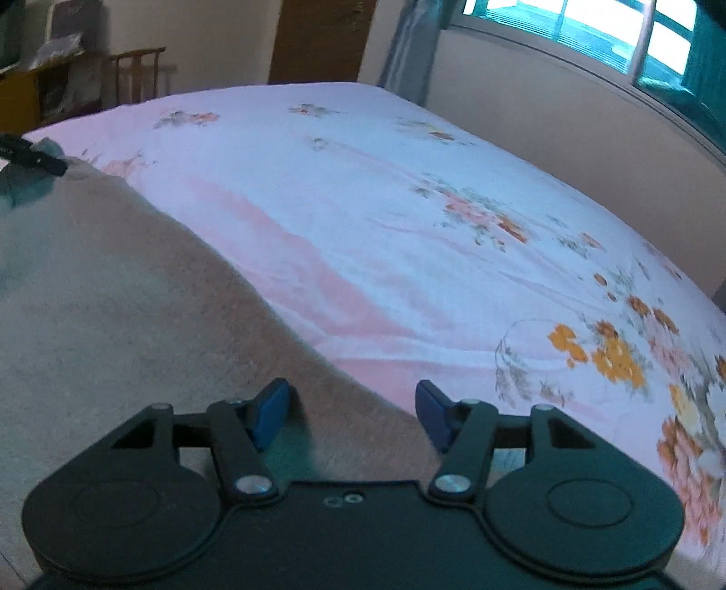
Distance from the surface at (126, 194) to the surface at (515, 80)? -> About 1.390 m.
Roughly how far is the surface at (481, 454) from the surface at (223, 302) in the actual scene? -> Best guess: 0.129 m.
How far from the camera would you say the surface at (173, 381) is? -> Depth: 0.121 m.
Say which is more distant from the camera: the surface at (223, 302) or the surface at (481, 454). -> Probably the surface at (223, 302).
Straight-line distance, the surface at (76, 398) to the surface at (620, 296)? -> Somewhere around 0.499 m.
